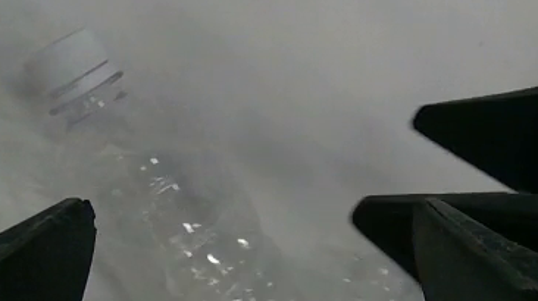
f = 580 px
- gap between jaw tips and the bottle at [185, 250]? Give it in mm. Format: JSON
- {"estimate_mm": 138}
